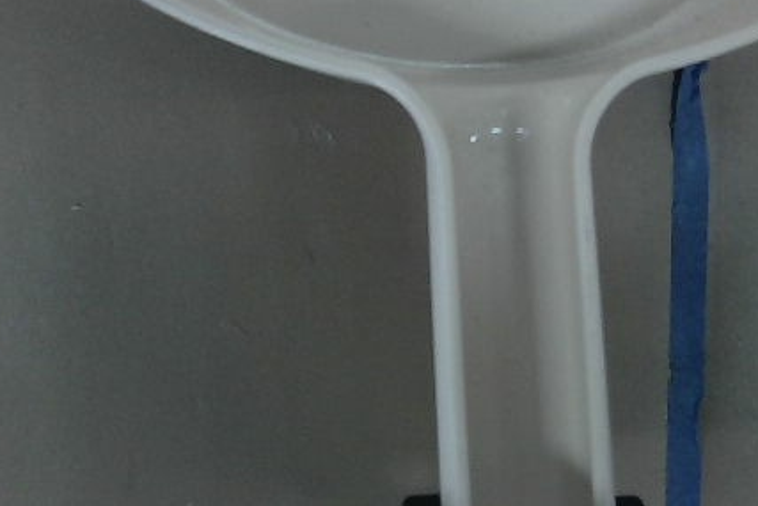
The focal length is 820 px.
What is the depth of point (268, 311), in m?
0.22
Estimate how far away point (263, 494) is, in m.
0.23
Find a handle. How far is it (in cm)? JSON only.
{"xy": [515, 292], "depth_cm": 15.1}
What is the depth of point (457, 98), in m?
0.15
